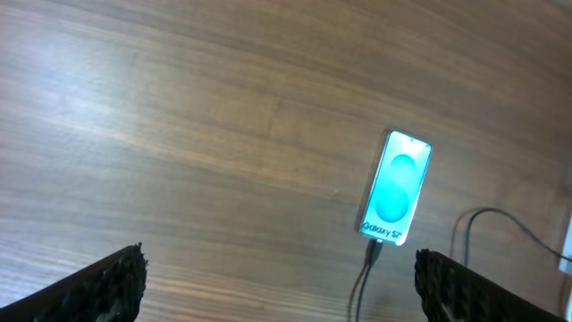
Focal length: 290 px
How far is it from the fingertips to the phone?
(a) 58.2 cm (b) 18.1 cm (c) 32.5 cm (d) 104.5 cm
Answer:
c
